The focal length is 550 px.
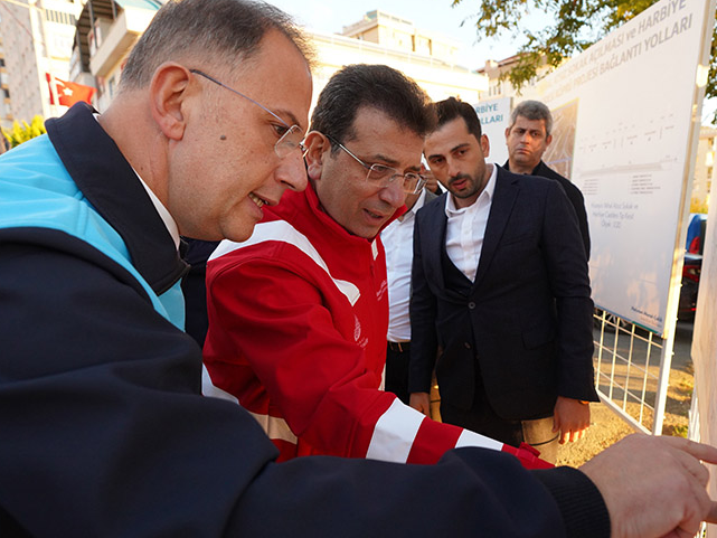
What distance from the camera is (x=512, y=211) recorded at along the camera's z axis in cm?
274

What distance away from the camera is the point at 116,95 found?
1.25 metres

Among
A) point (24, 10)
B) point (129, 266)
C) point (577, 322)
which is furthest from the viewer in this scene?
point (24, 10)

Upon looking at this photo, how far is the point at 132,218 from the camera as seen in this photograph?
1.03 m

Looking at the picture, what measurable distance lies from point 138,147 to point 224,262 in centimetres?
48

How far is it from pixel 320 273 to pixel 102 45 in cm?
2612

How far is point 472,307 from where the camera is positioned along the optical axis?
278 cm

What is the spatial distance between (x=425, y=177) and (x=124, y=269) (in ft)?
7.95

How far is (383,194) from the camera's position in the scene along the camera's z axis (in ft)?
6.06

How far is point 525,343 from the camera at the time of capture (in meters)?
2.73

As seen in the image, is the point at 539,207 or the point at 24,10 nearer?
the point at 539,207

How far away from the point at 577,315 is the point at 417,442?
5.51 ft

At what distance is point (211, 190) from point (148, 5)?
22.4 m

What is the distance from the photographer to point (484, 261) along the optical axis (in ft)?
8.92

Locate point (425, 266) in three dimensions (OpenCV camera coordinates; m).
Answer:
(0.38, -0.01, 3.06)

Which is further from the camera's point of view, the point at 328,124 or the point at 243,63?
the point at 328,124

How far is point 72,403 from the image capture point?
0.68 m

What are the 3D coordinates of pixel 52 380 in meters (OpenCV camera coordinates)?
(-0.35, 0.13, 0.68)

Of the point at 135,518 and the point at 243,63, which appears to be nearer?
the point at 135,518

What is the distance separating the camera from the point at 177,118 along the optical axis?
1180 mm

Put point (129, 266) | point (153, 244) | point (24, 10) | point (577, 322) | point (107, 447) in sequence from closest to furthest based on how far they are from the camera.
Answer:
point (107, 447) < point (129, 266) < point (153, 244) < point (577, 322) < point (24, 10)

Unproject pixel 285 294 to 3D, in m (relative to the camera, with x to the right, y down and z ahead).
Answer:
(-0.19, 0.07, 1.51)

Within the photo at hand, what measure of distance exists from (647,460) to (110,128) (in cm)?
120
